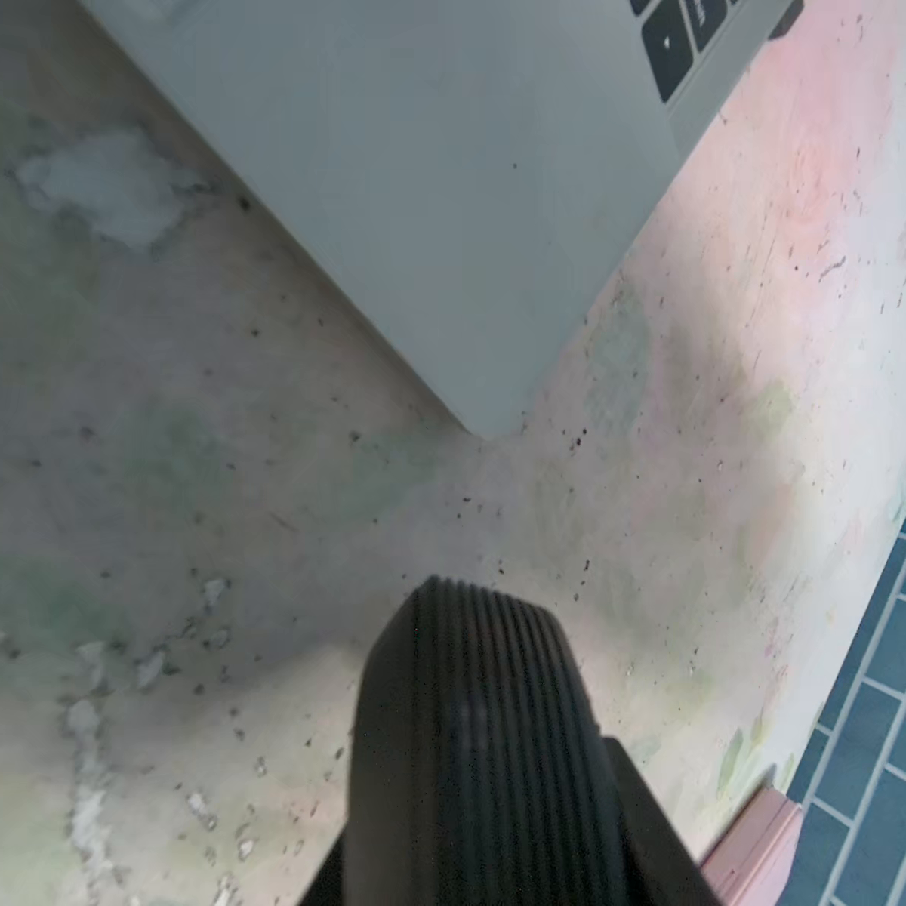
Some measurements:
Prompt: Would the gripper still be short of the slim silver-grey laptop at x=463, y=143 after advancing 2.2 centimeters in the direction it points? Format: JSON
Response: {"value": true}

